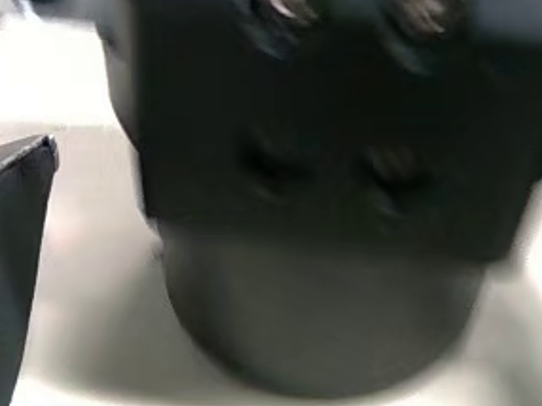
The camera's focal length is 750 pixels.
How much farther into the scene does the spot at pixel <234, 367> lie than the spot at pixel <423, 124>? No need to be exact.
Answer: Approximately 36 mm
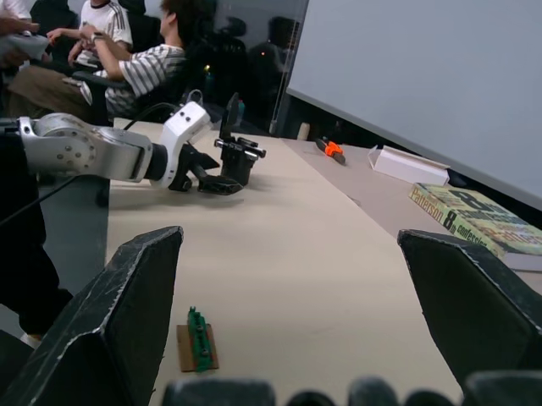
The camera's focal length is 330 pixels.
How much farther into the scene does the spot at pixel <412, 160> lie than the spot at pixel <201, 320>? No need to be exact.
Answer: Approximately 530 mm
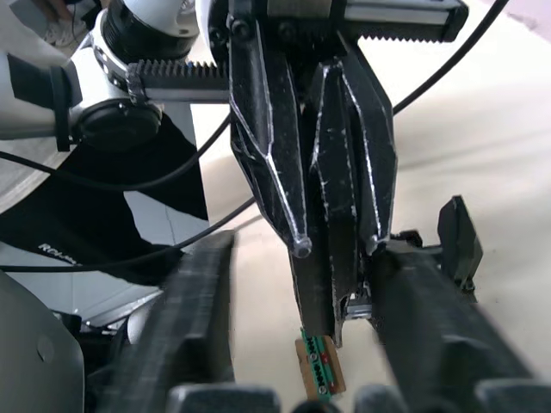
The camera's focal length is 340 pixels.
How much farther into the scene does the spot at pixel <219, 190> lie than the spot at pixel <298, 17>? No need to be exact.
Answer: Approximately 263 mm
